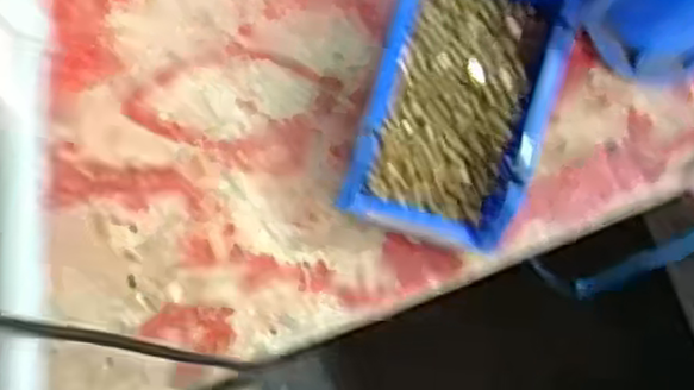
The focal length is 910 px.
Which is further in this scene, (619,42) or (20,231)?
(619,42)

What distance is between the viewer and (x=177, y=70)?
56.7 cm

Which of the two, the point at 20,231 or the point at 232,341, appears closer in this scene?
the point at 20,231

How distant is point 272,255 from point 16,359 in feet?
0.700

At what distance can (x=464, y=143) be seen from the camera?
0.540 meters

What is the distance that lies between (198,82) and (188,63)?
1.4cm

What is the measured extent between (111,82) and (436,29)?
0.651 feet

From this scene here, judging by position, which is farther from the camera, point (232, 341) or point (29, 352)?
point (232, 341)

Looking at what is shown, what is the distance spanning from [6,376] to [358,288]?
0.798 ft

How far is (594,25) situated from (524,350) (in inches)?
30.82

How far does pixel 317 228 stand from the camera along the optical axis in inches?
22.19

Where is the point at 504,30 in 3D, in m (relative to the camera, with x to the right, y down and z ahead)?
(0.092, -0.097, 0.537)

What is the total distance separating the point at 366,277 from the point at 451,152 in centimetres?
9.4

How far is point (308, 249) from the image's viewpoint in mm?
567

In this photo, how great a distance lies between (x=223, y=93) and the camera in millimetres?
565

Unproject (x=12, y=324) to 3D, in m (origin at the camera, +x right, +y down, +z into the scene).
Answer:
(-0.135, 0.052, 0.369)

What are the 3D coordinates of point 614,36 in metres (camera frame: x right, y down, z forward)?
(0.166, -0.098, 0.564)

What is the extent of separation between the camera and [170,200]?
0.566m

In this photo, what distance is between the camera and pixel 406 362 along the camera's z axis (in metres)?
1.440

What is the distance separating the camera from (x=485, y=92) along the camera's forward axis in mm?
538

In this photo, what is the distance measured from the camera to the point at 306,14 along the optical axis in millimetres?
574
